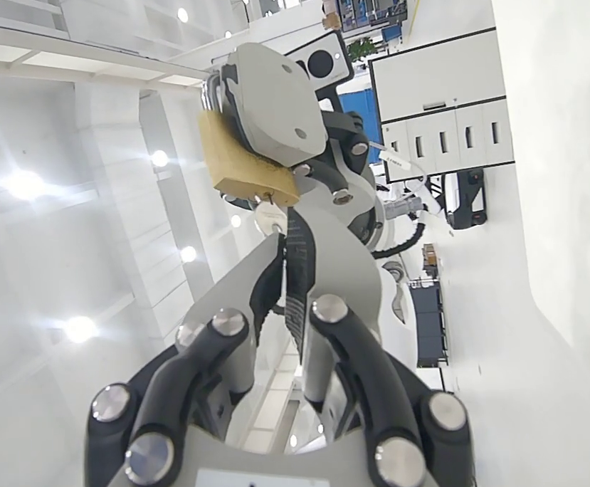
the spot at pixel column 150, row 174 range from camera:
15.7 feet
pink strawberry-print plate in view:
no
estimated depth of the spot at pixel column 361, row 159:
0.6 feet
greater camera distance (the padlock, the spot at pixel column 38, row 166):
the spot at pixel column 38, row 166
